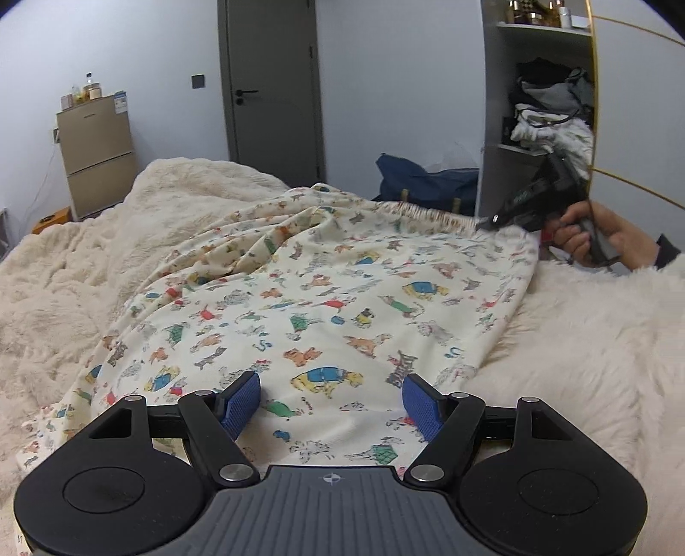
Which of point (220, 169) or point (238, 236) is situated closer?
point (238, 236)

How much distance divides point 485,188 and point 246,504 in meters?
1.43

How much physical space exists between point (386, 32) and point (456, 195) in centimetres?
106.4

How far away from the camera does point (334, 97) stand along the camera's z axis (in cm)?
182.7

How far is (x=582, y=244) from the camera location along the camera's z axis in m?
0.32

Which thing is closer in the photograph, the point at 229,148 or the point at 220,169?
the point at 220,169

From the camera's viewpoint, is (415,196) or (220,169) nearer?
(220,169)

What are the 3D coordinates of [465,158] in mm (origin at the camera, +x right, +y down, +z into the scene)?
(661, -690, 1387)

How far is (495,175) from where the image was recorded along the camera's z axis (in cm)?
120.2

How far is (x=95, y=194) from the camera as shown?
3.800 ft

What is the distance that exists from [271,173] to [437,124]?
113.5cm

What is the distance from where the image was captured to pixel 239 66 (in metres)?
1.53

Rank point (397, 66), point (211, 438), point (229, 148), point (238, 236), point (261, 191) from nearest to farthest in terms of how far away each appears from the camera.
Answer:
point (211, 438) < point (238, 236) < point (261, 191) < point (397, 66) < point (229, 148)

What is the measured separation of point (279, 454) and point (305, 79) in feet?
7.51

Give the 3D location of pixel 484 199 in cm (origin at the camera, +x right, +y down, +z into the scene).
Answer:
(66.1, -42.5, 122.7)

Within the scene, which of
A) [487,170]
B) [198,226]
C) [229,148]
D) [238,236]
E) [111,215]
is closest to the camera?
[238,236]

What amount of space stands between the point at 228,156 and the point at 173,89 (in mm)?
586

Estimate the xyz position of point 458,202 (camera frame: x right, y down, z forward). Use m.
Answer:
(0.568, -0.426, 1.319)

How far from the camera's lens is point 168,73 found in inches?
51.89

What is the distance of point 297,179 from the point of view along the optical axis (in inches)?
85.33

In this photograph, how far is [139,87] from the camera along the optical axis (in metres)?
1.26

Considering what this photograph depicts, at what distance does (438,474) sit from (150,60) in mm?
2086

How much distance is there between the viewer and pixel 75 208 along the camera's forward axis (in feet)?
3.63
